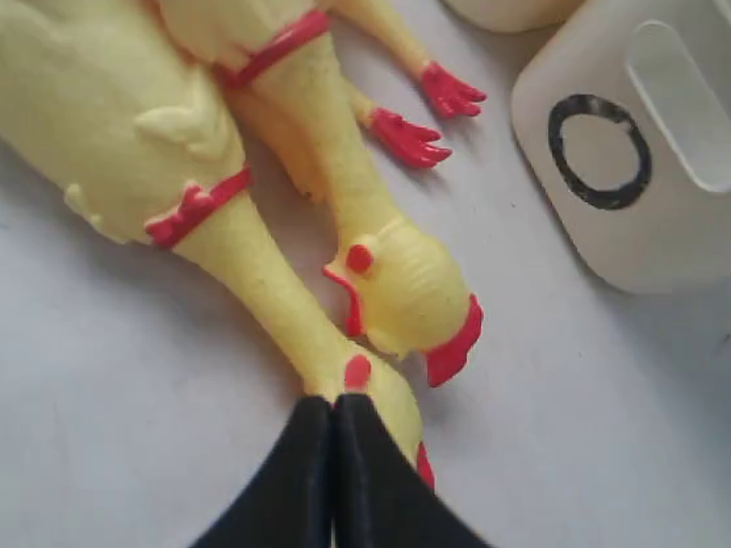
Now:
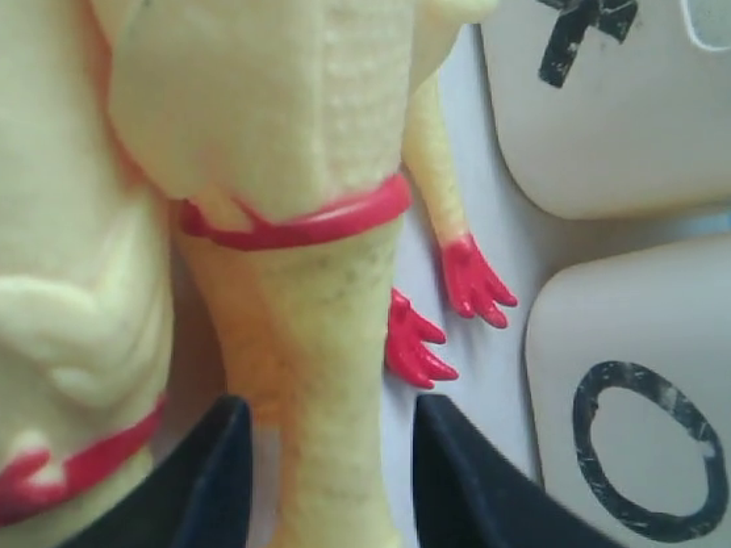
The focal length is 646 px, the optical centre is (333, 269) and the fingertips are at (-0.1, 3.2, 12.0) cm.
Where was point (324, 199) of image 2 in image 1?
[275, 30]
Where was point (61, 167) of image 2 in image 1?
[158, 59]
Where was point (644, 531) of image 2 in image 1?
[618, 205]
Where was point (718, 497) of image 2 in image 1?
[645, 154]
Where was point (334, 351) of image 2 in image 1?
[320, 115]
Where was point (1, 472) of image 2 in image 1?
[183, 199]
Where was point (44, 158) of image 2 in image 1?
[150, 57]
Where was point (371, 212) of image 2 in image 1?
[305, 30]
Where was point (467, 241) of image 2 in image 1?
[432, 66]
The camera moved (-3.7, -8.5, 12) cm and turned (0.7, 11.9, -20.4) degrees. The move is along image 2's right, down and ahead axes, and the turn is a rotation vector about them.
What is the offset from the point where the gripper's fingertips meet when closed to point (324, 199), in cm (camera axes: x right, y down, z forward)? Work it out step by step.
Same point in image 1: (275, 30)
Lens distortion: small
Without the rotation = (275, 30) rotated by (-0.7, -11.9, 20.4) degrees = (228, 3)
Disparity in y = 3 − 199 = -196 px
Pixels from centre = 3 − 269 = -266 px
Depth = (focal length × move down − pixels from centre × move ahead) / disparity = (646 × (-8.5) − (-266) × 12) / (-196) = (-5491 − (-3192)) / (-196) = -2299 / (-196) = 11.7 cm
Right of the camera = (x − centre x) × depth / focal length = (324 − 333) × 11.7 / 646 = -0.2 cm
Down from the camera = (y − centre y) × depth / focal length = (199 − 269) × 11.7 / 646 = -1.3 cm
Offset = (right, down, depth) − fingertips = (-0.2, -1.3, 11.7) − (-0.1, 3.2, 12.0) = (-0.1, -4.5, -0.3) cm
If I closed now, would that point be between the fingertips? no
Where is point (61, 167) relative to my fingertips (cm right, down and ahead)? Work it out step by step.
Same point in image 1: (158, 59)
Lens distortion: small
Without the rotation = (158, 59) rotated by (-0.7, -11.9, 20.4) degrees = (99, -22)
Disparity in y = -22 − 167 = -189 px
Pixels from centre = -22 − 269 = -291 px
Depth = (focal length × move down − pixels from centre × move ahead) / disparity = (646 × (-8.5) − (-291) × 12) / (-189) = (-5491 − (-3492)) / (-189) = -1999 / (-189) = 10.6 cm
Right of the camera = (x − centre x) × depth / focal length = (61 − 333) × 10.6 / 646 = -4.5 cm
Down from the camera = (y − centre y) × depth / focal length = (167 − 269) × 10.6 / 646 = -1.7 cm
Offset = (right, down, depth) − fingertips = (-4.5, -1.7, 10.6) − (-0.1, 3.2, 12.0) = (-4.4, -4.9, -1.4) cm
If I closed now, would that point be between the fingertips? no
